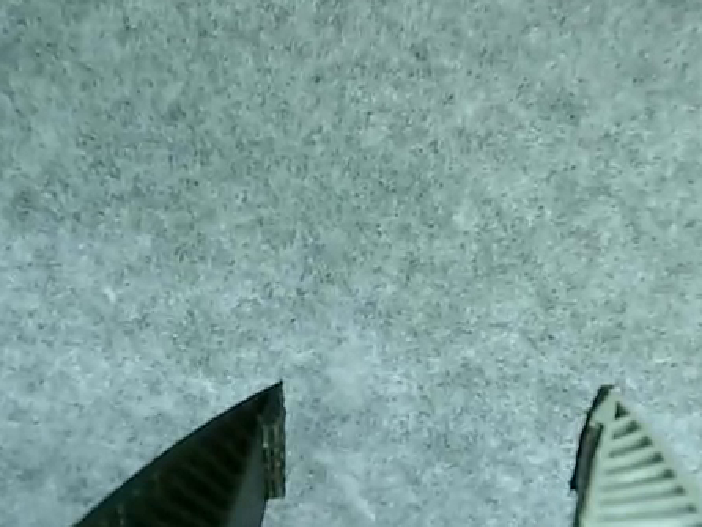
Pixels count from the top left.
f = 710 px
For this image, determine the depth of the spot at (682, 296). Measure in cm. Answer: about 17.4cm
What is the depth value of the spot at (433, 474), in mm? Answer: about 171mm
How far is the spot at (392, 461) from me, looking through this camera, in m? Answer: about 0.169m
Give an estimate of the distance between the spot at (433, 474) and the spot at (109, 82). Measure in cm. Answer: about 11.6cm
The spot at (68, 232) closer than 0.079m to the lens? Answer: nope
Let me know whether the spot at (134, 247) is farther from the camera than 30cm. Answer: nope
